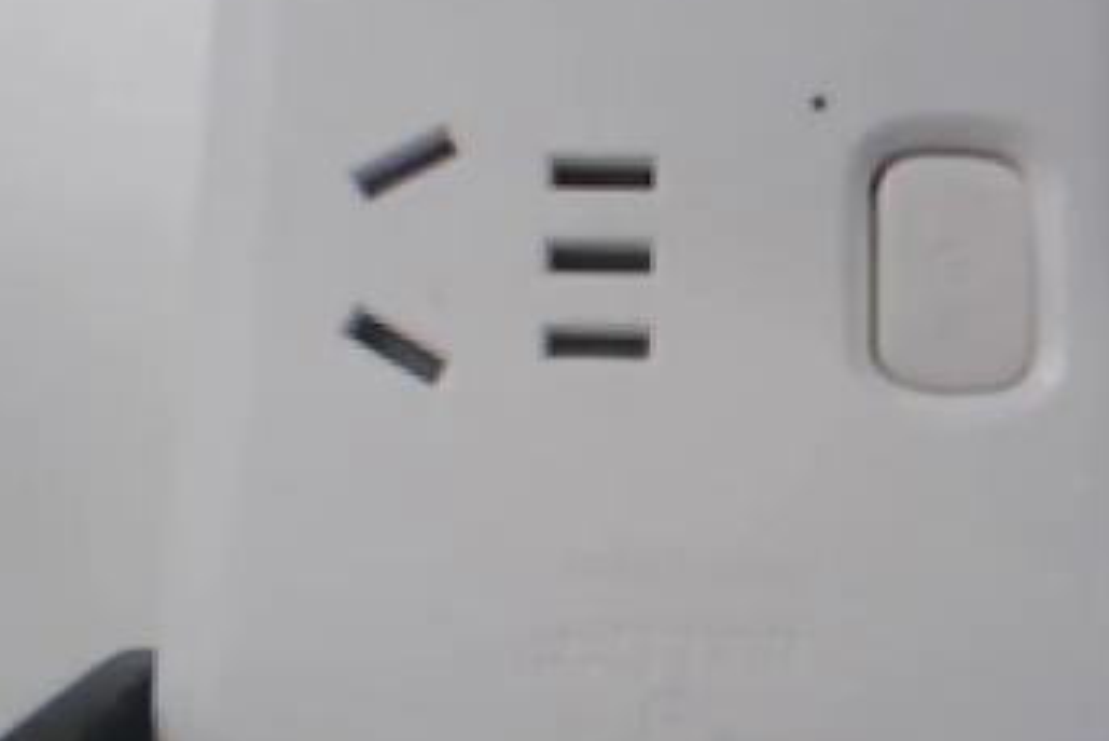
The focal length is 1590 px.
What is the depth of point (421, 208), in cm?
11.1
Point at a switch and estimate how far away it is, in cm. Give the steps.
Location: (958, 273)
Endpoints: (955, 156), (955, 393)
Apparent size = 393 - 156 = 237 px
Physical size ≈ 1.7 cm
Depth = focal length * physical size / apparent size = 1590 * 1.7 / 237 = 11.4 cm
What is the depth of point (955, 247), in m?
0.110
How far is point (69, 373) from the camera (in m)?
0.142
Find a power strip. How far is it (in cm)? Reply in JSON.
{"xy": [677, 616], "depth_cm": 10.4}
